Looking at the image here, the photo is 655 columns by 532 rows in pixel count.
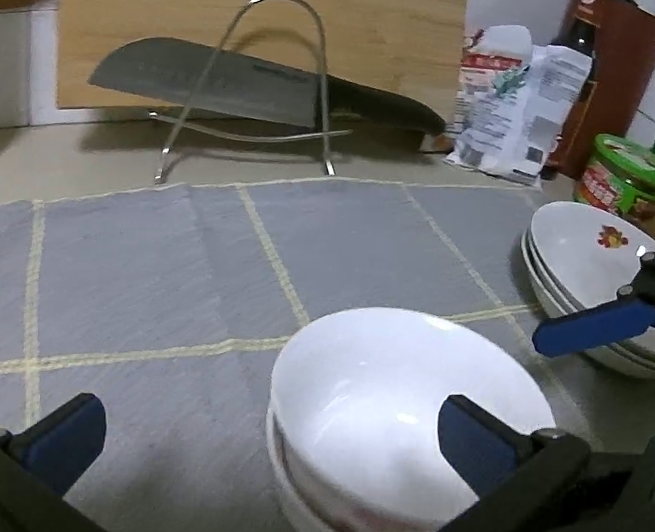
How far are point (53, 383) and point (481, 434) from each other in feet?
0.661

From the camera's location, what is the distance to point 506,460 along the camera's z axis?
11.1 centimetres

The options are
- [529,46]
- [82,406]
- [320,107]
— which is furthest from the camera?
[529,46]

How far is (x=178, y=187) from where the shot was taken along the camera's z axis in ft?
1.271

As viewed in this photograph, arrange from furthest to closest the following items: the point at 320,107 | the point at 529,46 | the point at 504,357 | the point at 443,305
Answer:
the point at 529,46 → the point at 320,107 → the point at 443,305 → the point at 504,357

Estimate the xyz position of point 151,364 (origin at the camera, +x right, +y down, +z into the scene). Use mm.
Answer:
(-87, 50, 261)

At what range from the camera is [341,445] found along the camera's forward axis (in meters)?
0.231

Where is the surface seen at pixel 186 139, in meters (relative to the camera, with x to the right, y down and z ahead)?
(-0.120, -0.109, 0.455)

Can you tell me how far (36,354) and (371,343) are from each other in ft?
0.538

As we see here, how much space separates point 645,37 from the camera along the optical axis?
510mm

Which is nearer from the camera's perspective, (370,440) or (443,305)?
(370,440)

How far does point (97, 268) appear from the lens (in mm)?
304

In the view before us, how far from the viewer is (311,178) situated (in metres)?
0.456

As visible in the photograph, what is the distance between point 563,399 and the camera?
1.044 ft

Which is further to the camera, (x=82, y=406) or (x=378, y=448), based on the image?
(x=378, y=448)

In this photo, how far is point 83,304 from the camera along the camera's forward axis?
28.0cm

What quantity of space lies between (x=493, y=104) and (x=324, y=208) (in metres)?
0.226

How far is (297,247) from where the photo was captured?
0.370 m

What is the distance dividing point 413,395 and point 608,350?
16.1 centimetres

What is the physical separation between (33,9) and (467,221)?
0.403 m

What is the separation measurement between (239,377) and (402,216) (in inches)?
8.50

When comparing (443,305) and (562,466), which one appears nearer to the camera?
(562,466)

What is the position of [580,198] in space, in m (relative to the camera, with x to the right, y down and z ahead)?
(0.277, -0.073, 0.553)
